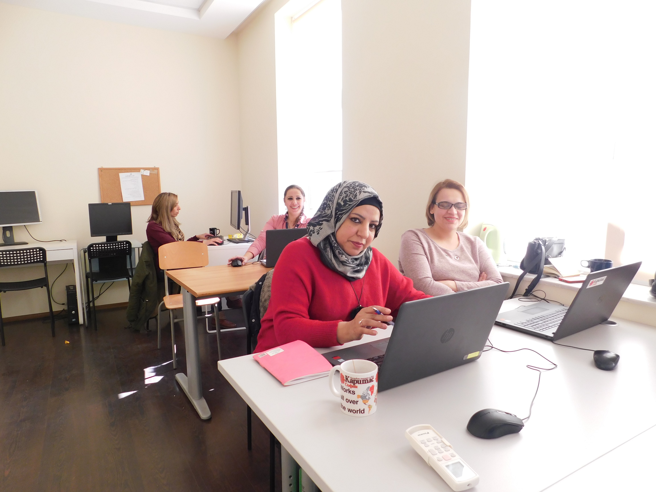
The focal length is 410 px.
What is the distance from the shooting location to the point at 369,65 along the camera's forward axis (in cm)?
293

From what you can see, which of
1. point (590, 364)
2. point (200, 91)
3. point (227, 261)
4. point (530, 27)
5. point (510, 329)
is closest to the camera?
point (590, 364)

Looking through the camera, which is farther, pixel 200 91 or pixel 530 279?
pixel 200 91

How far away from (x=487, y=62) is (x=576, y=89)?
0.48 meters

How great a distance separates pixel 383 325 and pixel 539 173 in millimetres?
1648

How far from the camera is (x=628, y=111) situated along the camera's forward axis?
1927 mm

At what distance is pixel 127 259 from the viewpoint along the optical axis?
15.0 ft

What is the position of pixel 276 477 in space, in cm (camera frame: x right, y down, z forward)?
(-23, 101, 180)

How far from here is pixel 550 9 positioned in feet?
7.22

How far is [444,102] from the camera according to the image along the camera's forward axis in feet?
7.86

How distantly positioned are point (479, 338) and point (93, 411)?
2289 mm

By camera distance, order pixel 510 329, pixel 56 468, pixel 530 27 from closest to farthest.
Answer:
pixel 510 329 < pixel 56 468 < pixel 530 27

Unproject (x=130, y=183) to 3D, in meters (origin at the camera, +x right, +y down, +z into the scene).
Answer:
(-2.25, -0.71, 4.67)

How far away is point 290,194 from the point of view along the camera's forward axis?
3441 millimetres

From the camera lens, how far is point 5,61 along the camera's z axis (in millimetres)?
4004

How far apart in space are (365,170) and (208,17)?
271cm

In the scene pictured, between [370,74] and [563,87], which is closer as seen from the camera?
[563,87]

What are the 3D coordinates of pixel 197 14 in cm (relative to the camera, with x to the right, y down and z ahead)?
(-140, -248, 441)

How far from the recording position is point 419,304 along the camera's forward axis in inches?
37.3

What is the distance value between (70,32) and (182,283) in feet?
11.5

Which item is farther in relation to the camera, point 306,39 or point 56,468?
point 306,39

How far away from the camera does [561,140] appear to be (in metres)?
2.22

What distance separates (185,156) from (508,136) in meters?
3.77
